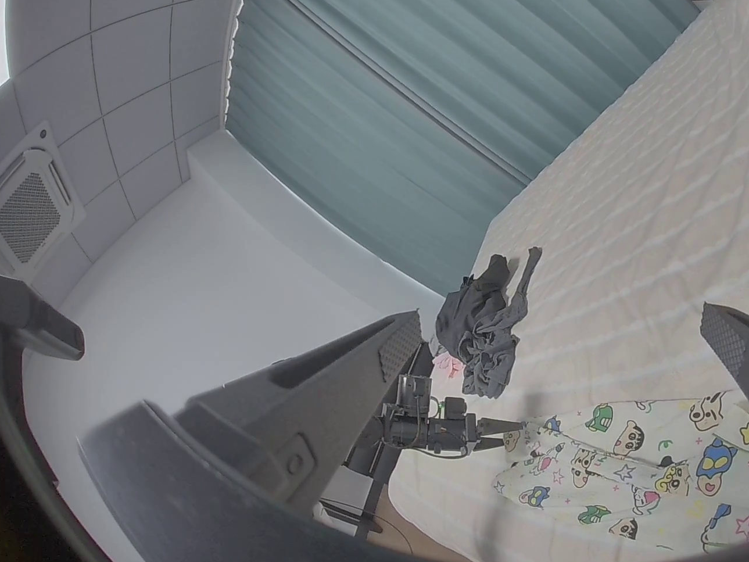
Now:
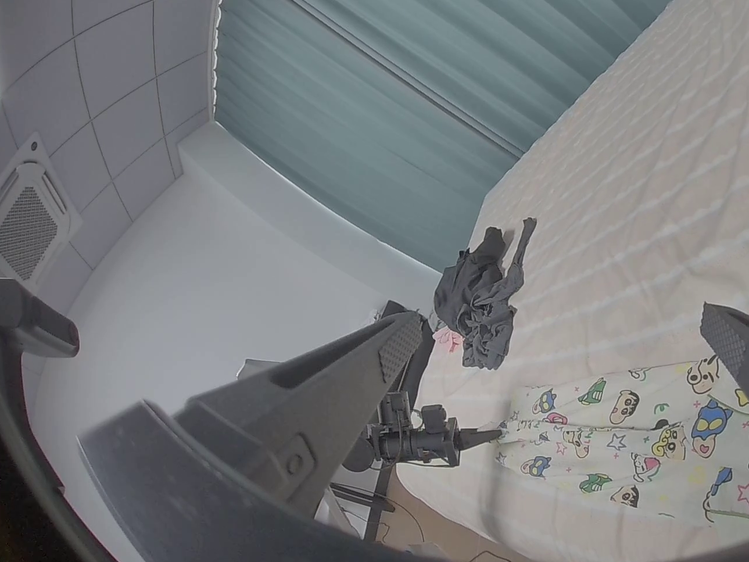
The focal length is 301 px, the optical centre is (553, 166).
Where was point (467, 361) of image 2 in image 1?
[467, 389]
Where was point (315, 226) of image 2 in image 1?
[317, 241]
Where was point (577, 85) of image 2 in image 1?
[586, 114]
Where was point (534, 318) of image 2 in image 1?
[537, 349]
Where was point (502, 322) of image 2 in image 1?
[504, 351]
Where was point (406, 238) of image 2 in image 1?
[408, 259]
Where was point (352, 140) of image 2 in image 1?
[360, 158]
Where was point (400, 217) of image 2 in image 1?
[403, 238]
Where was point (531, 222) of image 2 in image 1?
[537, 251]
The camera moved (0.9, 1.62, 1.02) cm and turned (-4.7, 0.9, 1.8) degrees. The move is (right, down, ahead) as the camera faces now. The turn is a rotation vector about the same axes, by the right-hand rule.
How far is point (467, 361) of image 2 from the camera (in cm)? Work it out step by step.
Same point in image 1: (467, 389)
Lens distortion: too large to triangulate
Estimated depth ≈ 67.6 cm
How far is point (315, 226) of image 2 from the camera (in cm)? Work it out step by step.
Same point in image 1: (317, 241)
Lens distortion: too large to triangulate
Estimated depth ≈ 210.4 cm
